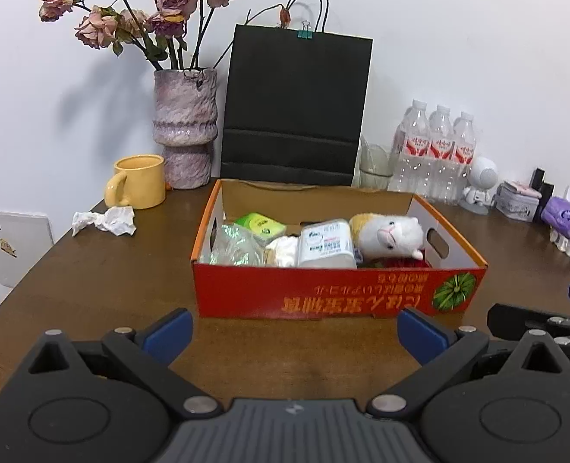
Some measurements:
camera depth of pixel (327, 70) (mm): 528
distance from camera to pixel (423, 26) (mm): 561
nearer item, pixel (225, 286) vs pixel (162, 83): pixel (225, 286)
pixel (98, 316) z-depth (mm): 305
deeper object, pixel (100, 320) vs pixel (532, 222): pixel (532, 222)
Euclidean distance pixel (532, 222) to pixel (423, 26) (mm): 578
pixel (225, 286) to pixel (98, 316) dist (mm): 154
